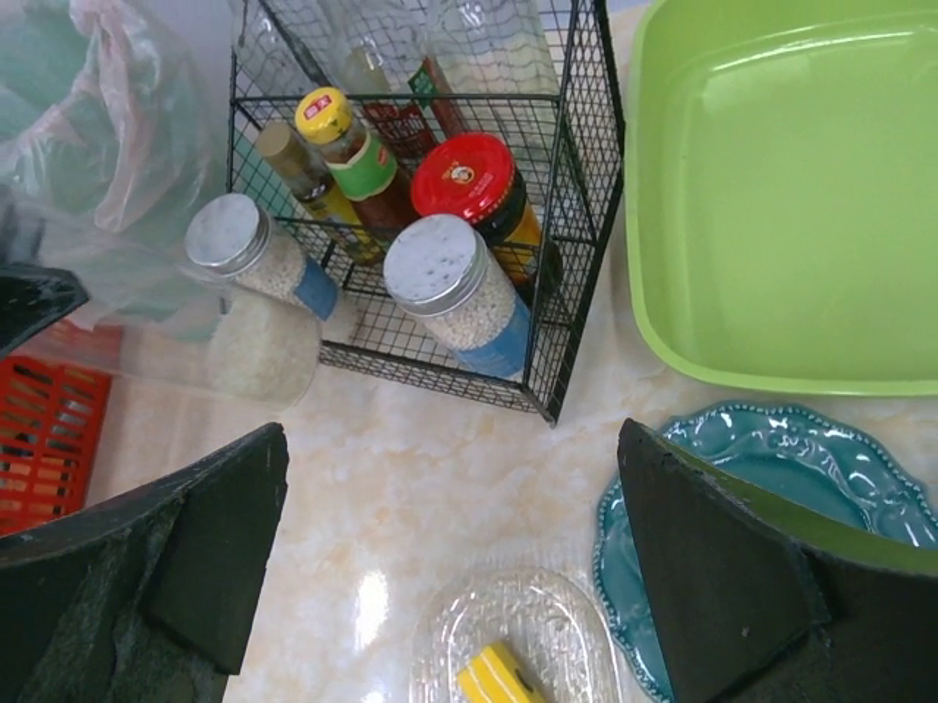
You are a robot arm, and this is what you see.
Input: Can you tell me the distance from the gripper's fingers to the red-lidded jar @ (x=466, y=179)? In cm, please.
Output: roughly 23.1 centimeters
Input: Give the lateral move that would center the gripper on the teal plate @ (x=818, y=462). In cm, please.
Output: right 22.6 centimeters
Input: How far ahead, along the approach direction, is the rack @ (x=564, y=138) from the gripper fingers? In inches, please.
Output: roughly 9.3 inches
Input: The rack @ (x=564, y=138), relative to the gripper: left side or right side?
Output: right
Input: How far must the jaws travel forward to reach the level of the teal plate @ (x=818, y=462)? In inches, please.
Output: roughly 3.9 inches
